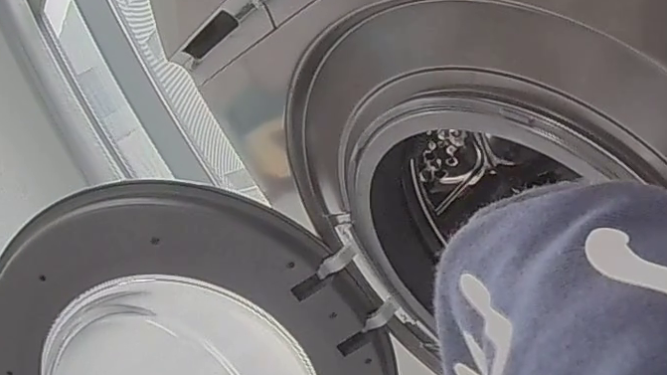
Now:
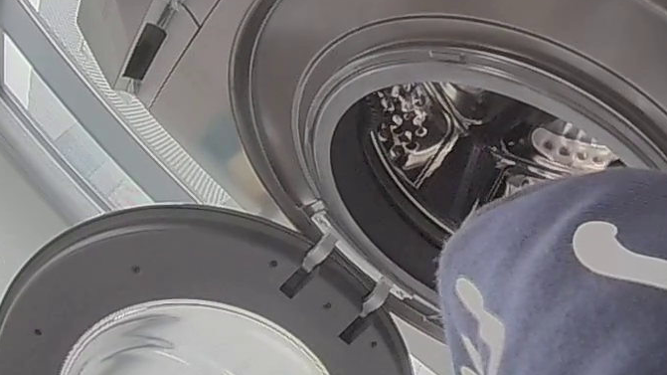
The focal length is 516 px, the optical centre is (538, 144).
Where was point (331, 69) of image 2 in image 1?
[394, 100]
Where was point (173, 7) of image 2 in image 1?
[253, 3]
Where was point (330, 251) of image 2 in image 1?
[347, 263]
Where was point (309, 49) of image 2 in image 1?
[377, 76]
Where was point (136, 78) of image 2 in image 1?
[195, 56]
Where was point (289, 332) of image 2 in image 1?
[290, 332]
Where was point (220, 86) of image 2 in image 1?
[279, 86]
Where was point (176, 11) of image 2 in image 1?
[255, 7]
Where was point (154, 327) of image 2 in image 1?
[160, 299]
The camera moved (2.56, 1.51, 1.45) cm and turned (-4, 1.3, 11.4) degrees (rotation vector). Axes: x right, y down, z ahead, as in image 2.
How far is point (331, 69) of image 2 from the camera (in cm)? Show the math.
Same point in image 1: (394, 100)
Lens distortion: too large to triangulate
Estimated depth ≈ 32.7 cm
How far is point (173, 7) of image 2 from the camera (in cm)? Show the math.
Same point in image 1: (253, 3)
Lens distortion: too large to triangulate
Estimated depth ≈ 31.4 cm
